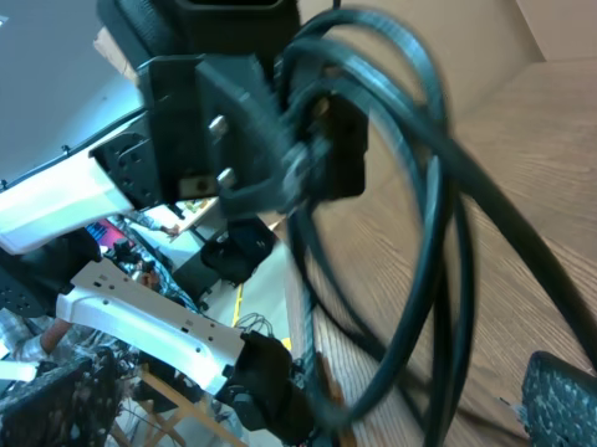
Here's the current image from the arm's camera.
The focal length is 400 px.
Operator: distance camera the surface at (154, 407)
A rough figure will do.
Robot: roughly 235 cm
Operator: How far is the surface at (480, 342) from where the picture was taken? A rough figure will do.
Robot: roughly 45 cm
Operator: Depth reading at the surface at (520, 407)? A rough figure will do.
Robot: roughly 37 cm
Operator: Find the distance between the surface at (505, 402) and the surface at (459, 93). A rough figure will do.
Robot: roughly 79 cm
Operator: depth of the surface at (499, 49)
A rough figure will do.
Robot: roughly 93 cm
